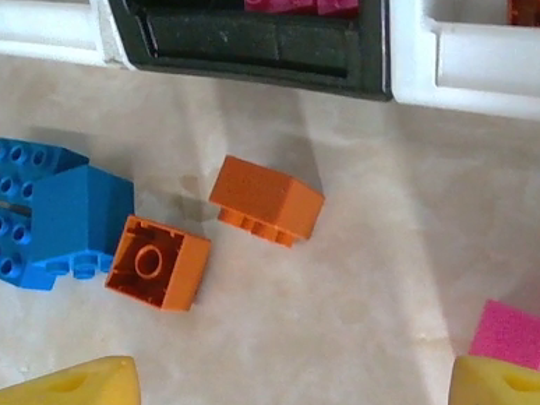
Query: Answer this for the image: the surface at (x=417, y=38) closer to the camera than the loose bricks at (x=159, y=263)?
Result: Yes
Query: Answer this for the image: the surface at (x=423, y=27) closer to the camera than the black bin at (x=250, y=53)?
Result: Yes
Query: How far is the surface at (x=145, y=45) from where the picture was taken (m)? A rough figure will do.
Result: It's roughly 0.23 m from the lens.
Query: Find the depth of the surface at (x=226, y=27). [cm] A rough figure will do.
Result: Close to 21 cm.
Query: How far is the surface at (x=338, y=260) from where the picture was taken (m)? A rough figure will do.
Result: Maybe 0.21 m.
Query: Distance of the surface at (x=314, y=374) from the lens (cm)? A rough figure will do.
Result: Close to 21 cm.
